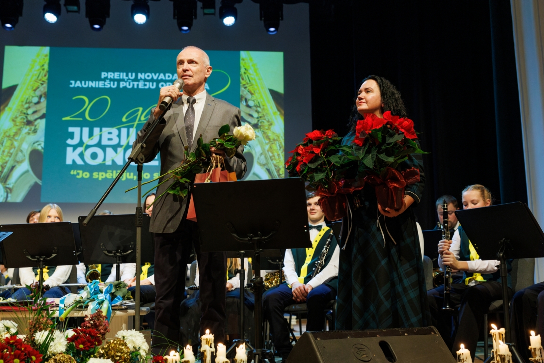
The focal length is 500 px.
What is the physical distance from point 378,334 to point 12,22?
5.87m

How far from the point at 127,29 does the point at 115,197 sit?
2151 millimetres

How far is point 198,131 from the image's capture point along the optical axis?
2631 mm

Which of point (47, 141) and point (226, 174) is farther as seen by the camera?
point (47, 141)

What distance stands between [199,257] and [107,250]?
5.44ft

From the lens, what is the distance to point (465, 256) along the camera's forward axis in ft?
13.2

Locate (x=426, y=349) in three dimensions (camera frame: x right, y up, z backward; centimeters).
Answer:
(60, -65, -192)

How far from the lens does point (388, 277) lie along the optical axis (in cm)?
228

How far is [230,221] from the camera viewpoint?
2275mm

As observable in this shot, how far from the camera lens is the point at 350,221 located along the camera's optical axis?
2.39 meters

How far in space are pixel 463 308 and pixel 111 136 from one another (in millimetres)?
4353

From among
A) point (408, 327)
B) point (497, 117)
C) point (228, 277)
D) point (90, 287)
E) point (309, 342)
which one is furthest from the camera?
point (497, 117)

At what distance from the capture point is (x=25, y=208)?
5832 mm

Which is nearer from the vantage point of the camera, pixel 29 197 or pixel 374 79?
pixel 374 79

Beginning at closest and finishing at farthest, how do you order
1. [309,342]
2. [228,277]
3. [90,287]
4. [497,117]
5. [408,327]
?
[309,342] < [408,327] < [90,287] < [228,277] < [497,117]

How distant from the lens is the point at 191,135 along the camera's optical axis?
8.66 feet

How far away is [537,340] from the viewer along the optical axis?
90.4 inches

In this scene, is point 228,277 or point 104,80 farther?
point 104,80

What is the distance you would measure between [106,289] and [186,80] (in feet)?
4.58

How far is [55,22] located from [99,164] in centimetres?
191

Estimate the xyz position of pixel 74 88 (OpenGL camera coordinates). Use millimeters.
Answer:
(-2395, 1129, -6035)

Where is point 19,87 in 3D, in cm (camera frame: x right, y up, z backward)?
(-303, 112, -598)

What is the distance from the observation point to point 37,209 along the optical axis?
19.2 ft
